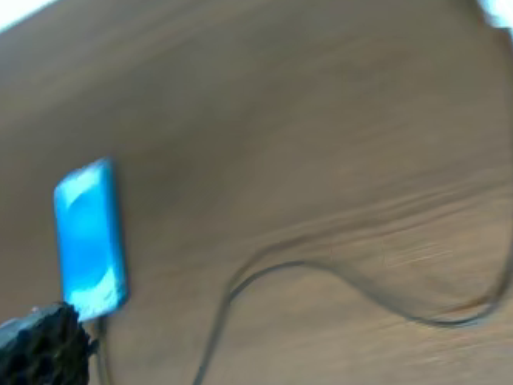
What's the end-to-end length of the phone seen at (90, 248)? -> 0.161m.
